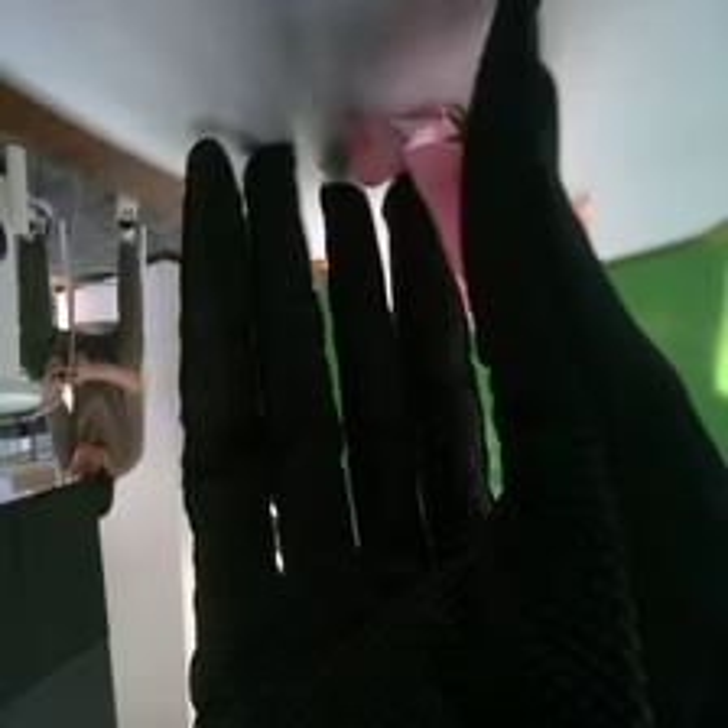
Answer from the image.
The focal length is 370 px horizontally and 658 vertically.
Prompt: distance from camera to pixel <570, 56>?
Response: 0.123 m.

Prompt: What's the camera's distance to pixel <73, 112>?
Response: 0.103 m.

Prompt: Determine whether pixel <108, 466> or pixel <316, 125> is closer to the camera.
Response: Pixel <316, 125>.

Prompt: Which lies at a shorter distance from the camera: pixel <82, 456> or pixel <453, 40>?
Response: Pixel <453, 40>.

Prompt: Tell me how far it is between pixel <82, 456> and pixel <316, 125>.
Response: 2.319 m.

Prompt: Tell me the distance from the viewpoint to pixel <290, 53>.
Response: 0.099 m.

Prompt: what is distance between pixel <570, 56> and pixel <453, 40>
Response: 0.049 m.

